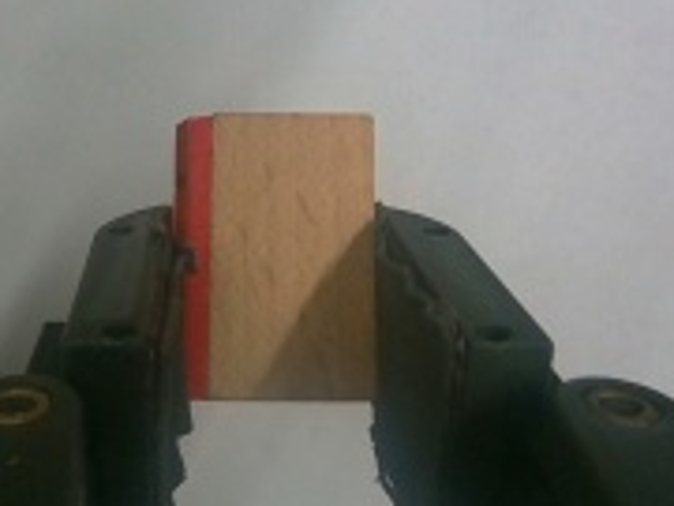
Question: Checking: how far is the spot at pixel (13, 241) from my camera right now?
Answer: around 16.1 cm

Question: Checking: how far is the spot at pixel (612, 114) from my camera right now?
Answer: around 19.4 cm

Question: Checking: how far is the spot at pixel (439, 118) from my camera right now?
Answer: around 18.7 cm

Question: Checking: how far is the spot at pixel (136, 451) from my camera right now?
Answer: around 7.2 cm

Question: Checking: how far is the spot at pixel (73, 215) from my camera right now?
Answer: around 16.5 cm

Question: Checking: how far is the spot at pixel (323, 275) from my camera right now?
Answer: around 8.8 cm

